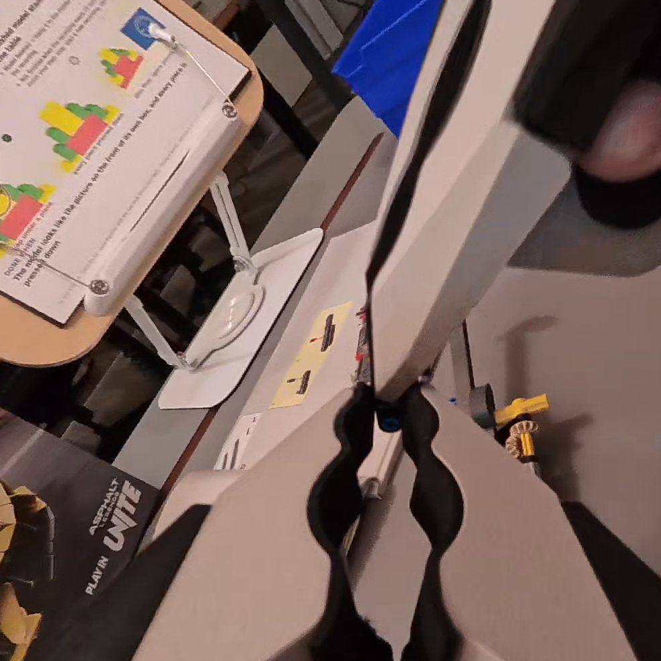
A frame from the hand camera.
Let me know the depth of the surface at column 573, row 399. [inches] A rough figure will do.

9

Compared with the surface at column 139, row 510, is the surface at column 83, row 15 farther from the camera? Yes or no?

Yes

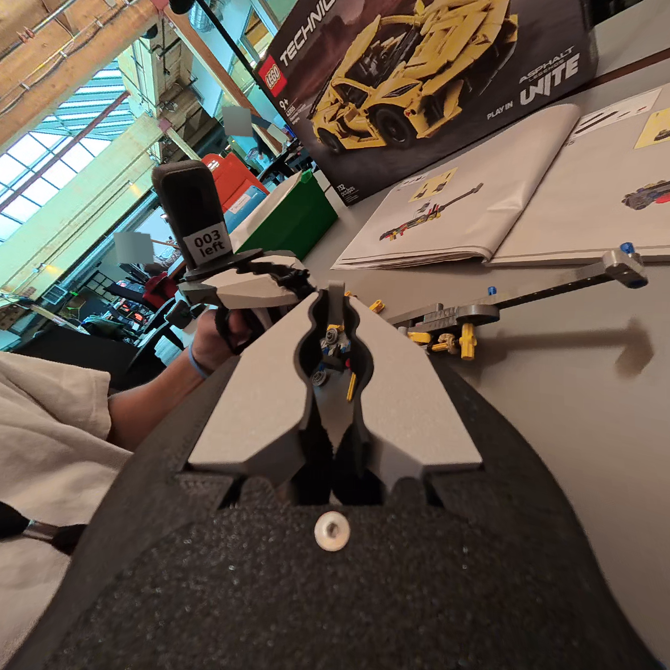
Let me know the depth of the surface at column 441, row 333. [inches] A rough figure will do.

8

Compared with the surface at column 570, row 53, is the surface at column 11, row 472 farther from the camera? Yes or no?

No

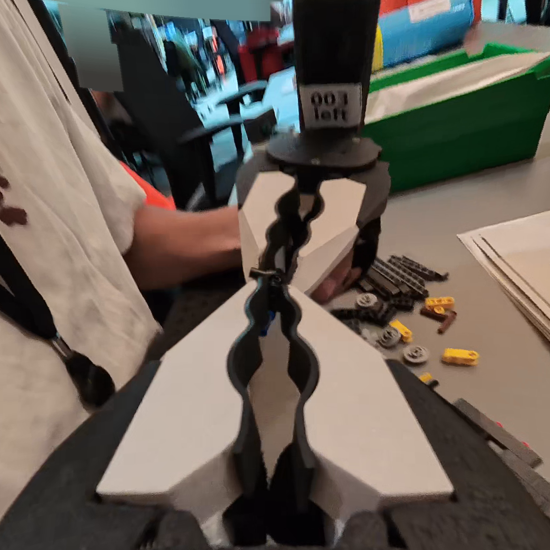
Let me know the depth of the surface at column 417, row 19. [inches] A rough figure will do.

43

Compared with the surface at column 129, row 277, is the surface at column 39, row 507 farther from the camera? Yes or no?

No

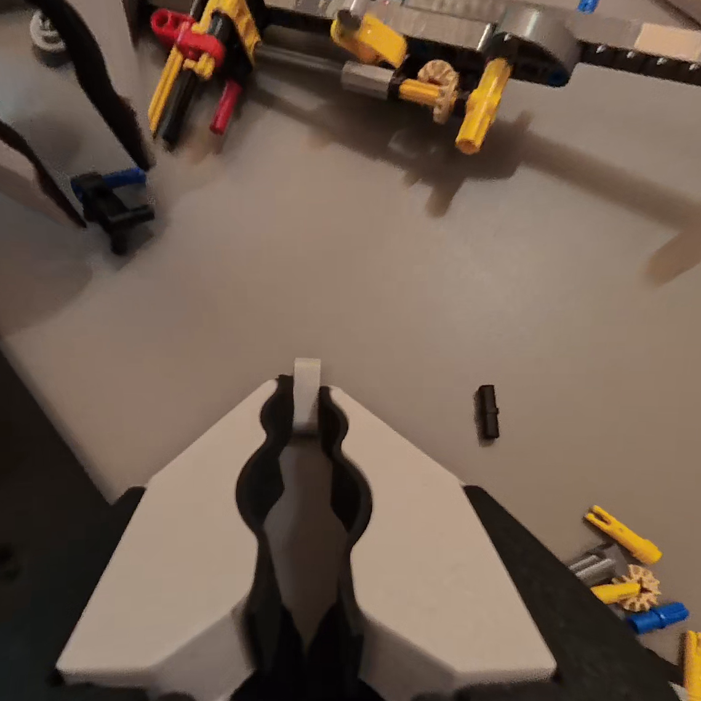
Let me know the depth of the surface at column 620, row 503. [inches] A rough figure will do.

6

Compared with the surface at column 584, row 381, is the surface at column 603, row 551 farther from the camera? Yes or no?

No

